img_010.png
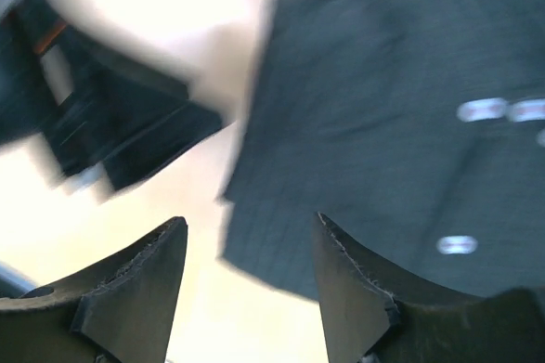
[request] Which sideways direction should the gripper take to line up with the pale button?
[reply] right
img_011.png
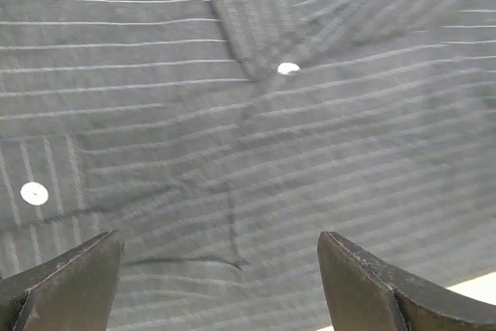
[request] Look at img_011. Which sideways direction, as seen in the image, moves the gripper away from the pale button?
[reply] right
